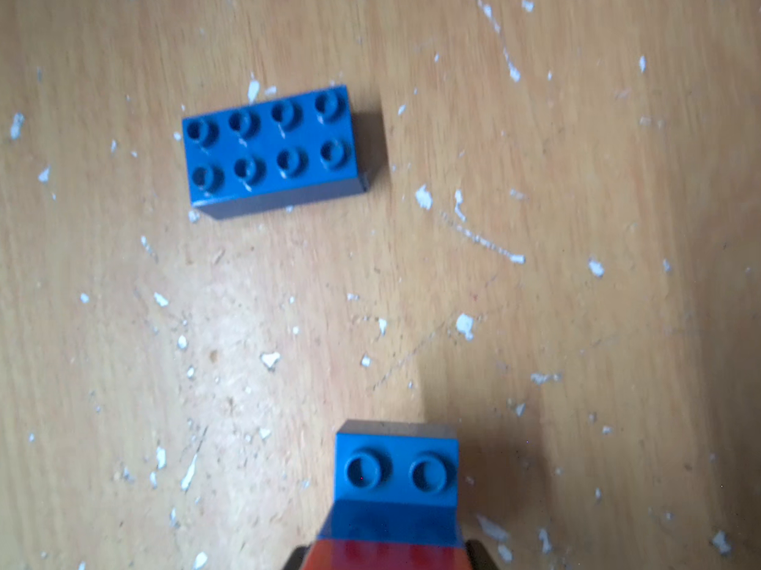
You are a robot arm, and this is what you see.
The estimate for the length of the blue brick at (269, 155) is 6.1 cm.
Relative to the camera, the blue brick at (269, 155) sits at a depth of 14.8 cm.
